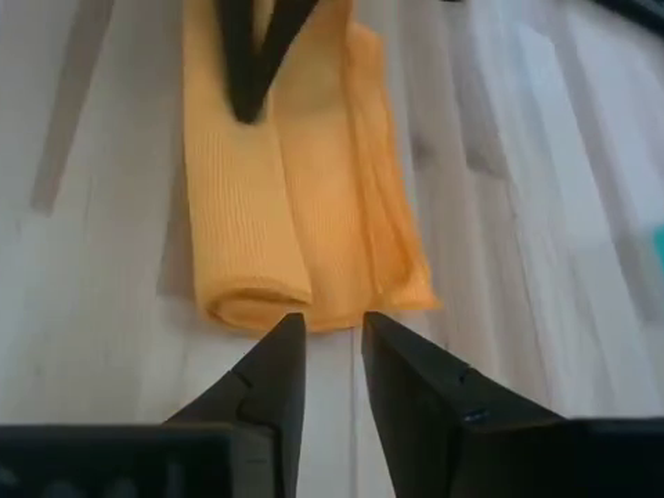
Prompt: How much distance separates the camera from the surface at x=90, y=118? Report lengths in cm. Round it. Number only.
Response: 19

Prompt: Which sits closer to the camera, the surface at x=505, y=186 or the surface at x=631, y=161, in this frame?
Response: surface at x=505, y=186

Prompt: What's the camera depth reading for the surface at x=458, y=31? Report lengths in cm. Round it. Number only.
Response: 37

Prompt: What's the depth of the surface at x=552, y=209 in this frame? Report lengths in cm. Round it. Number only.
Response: 33

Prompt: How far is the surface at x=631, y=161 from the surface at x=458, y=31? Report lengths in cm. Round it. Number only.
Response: 19

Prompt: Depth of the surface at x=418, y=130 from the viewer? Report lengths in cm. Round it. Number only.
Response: 29

